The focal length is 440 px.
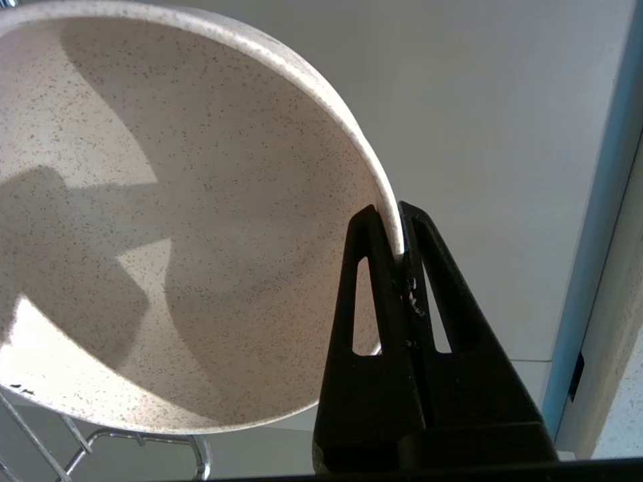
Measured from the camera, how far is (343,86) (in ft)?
0.722

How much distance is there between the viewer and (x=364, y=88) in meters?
0.220

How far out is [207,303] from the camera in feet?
0.631

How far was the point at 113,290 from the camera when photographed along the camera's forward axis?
0.183m

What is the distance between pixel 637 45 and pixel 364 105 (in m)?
0.129

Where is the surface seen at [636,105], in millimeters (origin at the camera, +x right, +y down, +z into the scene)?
(154, -67, 199)

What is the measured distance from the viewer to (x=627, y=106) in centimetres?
20.0

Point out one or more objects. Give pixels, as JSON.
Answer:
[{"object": "bowl", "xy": [129, 235]}]

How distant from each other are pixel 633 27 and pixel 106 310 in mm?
257

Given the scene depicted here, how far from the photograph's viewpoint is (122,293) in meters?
0.185

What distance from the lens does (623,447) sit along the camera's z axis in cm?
27.3

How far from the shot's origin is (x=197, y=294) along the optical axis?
0.631ft

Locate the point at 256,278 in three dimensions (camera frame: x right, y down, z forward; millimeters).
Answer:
(-27, 16, 188)
